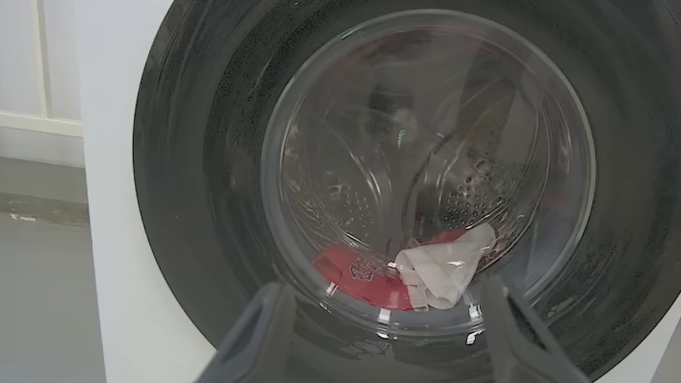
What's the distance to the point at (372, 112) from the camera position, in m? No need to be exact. Estimated at 0.43 m.
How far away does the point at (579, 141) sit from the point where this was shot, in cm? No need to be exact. Close to 39 cm.
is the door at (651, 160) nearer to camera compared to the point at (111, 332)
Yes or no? Yes
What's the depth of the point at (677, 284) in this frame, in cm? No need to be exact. Around 37 cm.
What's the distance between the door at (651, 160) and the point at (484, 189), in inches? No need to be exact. That's roughly 6 in.
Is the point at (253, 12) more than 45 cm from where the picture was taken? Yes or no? No
